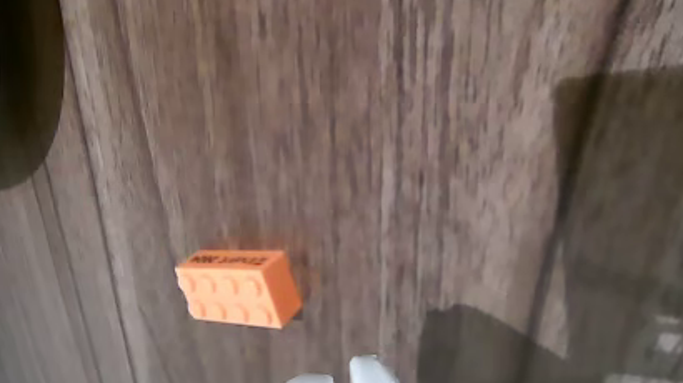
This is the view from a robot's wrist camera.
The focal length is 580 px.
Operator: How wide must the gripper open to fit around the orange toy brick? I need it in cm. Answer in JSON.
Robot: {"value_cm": 1.9}
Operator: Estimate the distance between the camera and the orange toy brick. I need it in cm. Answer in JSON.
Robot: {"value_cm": 15.2}
